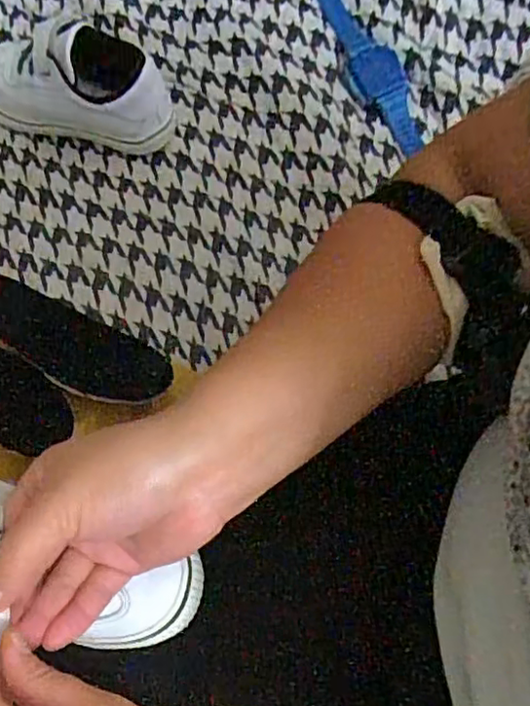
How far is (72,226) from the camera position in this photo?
1.752 ft

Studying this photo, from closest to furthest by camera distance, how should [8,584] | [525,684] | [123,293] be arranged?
[8,584], [525,684], [123,293]

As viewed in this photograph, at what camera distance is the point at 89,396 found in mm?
456

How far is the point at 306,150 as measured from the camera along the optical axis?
0.581m

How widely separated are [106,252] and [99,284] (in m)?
0.030

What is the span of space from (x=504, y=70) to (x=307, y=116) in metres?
0.198

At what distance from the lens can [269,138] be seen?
0.598m

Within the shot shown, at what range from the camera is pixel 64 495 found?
0.778ft

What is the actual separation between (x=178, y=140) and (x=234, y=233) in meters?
0.098

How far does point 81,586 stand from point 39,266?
12.62 inches

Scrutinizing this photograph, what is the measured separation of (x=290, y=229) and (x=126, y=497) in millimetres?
372

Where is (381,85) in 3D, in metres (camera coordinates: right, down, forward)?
(0.099, -0.235, 0.627)

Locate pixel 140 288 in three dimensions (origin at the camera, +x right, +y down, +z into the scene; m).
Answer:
(-0.103, -0.050, 0.519)

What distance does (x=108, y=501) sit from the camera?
238 millimetres

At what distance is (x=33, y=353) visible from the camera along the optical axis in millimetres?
469

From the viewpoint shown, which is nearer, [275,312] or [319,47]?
[275,312]

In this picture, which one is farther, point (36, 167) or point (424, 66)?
point (424, 66)

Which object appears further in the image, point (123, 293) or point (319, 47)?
point (319, 47)

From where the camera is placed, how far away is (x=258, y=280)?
0.542 metres

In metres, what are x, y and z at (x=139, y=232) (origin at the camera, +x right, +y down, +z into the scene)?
(-0.107, -0.098, 0.540)

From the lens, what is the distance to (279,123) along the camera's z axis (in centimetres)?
59.8

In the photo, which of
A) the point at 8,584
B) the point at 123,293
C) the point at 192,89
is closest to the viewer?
the point at 8,584

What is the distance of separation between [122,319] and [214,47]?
28.3 cm
